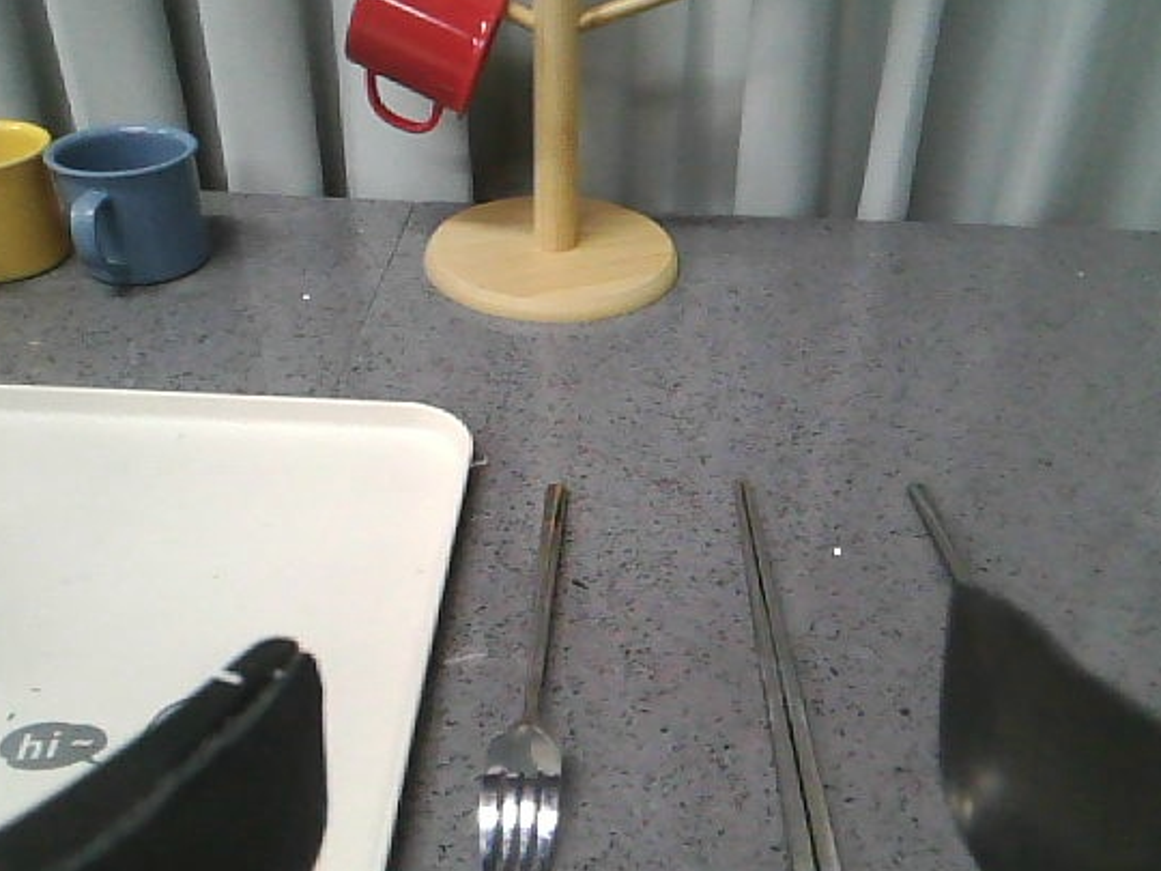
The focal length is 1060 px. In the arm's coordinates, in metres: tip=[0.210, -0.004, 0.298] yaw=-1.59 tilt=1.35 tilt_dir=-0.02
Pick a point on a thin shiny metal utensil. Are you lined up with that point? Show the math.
Thin shiny metal utensil: pixel (813, 861)
Where the gripper would land if lowered vertically: below the picture
Error right in the picture ≈ 0.051 m
Error up in the picture ≈ 0.111 m
Picture right, in the arm's axes = (cos(yaw), sin(yaw)) = (cos(-1.59), sin(-1.59)) = (-0.019, -1.000)
Picture up, in the arm's axes = (-sin(yaw), cos(yaw)) = (1.000, -0.019)
Move = error right · picture right + error up · picture up = 0.051 · (-0.019, -1.000) + 0.111 · (1.000, -0.019) = (0.110, -0.053) m
Goal = tip + move = (0.210, -0.004) + (0.110, -0.053) = (0.320, -0.057) m
Distance to move = √(0.110² + (-0.053)²) = 0.122 m
Lined up (within 0.02 m)? 0.122 ≥ 0.02, so no
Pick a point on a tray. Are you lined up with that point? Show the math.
Tray: pixel (132, 536)
Where the gripper would land if lowered vertically: below the picture
Error right in the picture ≈ -0.195 m
Error up in the picture ≈ 0.239 m
Picture right, in the arm's axes = (cos(yaw), sin(yaw)) = (cos(-1.59), sin(-1.59)) = (-0.019, -1.000)
Picture up, in the arm's axes = (-sin(yaw), cos(yaw)) = (1.000, -0.019)
Move = error right · picture right + error up · picture up = -0.195 · (-0.019, -1.000) + 0.239 · (1.000, -0.019) = (0.243, 0.190) m
Goal = tip + move = (0.210, -0.004) + (0.243, 0.190) = (0.453, 0.186) m
Distance to move = √(0.243² + 0.190²) = 0.308 m
Lined up (within 0.02 m)? 0.308 ≥ 0.02, so no
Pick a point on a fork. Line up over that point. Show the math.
Fork: pixel (519, 786)
Where the gripper would land if lowered vertically: below the picture
Error right in the picture ≈ -0.037 m
Error up in the picture ≈ 0.133 m
Picture right, in the arm's axes = (cos(yaw), sin(yaw)) = (cos(-1.59), sin(-1.59)) = (-0.019, -1.000)
Picture up, in the arm's axes = (-sin(yaw), cos(yaw)) = (1.000, -0.019)
Move = error right · picture right + error up · picture up = -0.037 · (-0.019, -1.000) + 0.133 · (1.000, -0.019) = (0.134, 0.034) m
Goal = tip + move = (0.210, -0.004) + (0.134, 0.034) = (0.344, 0.030) m
Distance to move = √(0.134² + 0.034²) = 0.138 m
Already lined up (within 0.02 m)? 0.138 ≥ 0.02, so no
